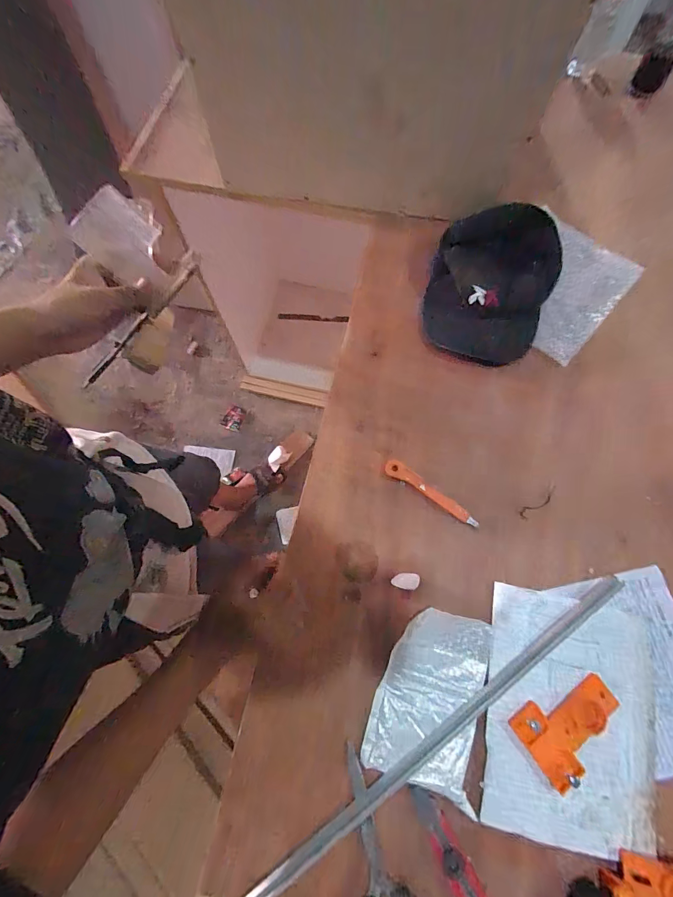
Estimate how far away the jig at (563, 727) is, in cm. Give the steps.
Opposite edges: (531, 760), (616, 699)
Physical size across the view ≈ 11.6 cm
Size in the image = sqrt((616 - 531)^2 + (760 - 699)^2) = 105 px
Focal length ≈ 360 px
Distance from the camera = focal length * physical size / size in the image = 360 * 11.6 / 105 = 39.8 cm
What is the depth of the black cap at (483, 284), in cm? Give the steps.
Opposite edges: (498, 205), (497, 367)
Physical size across the view ≈ 25.2 cm
Size in the image = sqrt((498 - 497)^2 + (367 - 205)^2) = 162 px
Distance from the camera = focal length * physical size / size in the image = 360 * 25.2 / 162 = 56.0 cm
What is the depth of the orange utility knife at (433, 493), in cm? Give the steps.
Opposite edges: (384, 465), (478, 523)
Physical size across the view ≈ 15.1 cm
Size in the image = sqrt((478 - 384)^2 + (523 - 465)^2) = 110 px
Distance from the camera = focal length * physical size / size in the image = 360 * 15.1 / 110 = 49.4 cm
